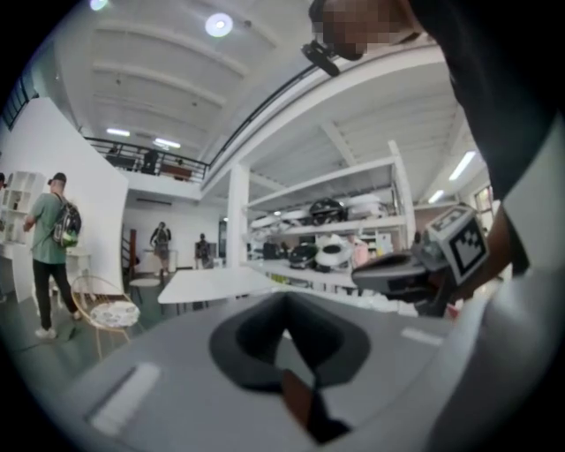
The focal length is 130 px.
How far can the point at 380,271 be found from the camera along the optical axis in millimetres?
146

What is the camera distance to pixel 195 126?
412.0 cm

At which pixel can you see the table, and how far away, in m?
[216,282], 0.819 m

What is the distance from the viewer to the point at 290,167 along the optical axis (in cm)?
268.4

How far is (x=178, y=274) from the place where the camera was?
922mm

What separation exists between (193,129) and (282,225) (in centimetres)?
632.9

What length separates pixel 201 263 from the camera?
4462 millimetres

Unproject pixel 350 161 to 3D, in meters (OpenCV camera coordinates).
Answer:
(1.207, -1.173, 2.097)

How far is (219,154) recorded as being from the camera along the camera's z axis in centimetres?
347.2

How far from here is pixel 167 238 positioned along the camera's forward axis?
11.427 feet

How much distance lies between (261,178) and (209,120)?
4.05 meters

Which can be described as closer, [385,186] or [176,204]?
[385,186]

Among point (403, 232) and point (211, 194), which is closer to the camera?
point (403, 232)

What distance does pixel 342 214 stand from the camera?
1069mm

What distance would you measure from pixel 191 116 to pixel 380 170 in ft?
20.76

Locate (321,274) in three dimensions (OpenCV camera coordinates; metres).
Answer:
(0.329, 0.413, 1.084)

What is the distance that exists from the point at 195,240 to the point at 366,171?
17.293 feet

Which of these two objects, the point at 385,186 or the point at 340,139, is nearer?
the point at 385,186
